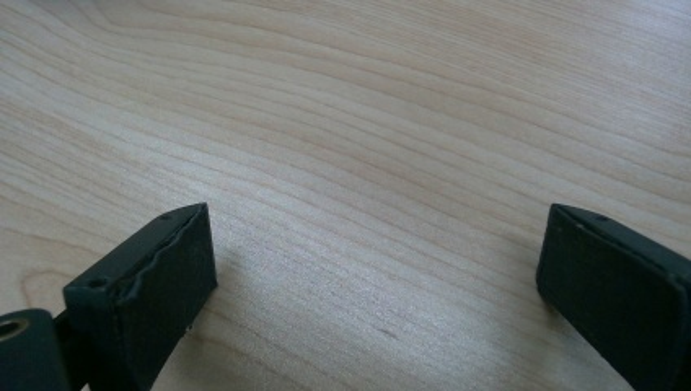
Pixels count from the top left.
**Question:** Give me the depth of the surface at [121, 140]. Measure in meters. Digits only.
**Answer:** 0.119

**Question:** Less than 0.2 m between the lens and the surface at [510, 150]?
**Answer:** Yes

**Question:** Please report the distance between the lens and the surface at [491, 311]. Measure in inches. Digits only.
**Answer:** 3.7

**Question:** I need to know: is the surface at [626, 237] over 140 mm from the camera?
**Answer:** No

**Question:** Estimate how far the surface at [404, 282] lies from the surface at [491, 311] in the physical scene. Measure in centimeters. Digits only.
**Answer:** 2.4

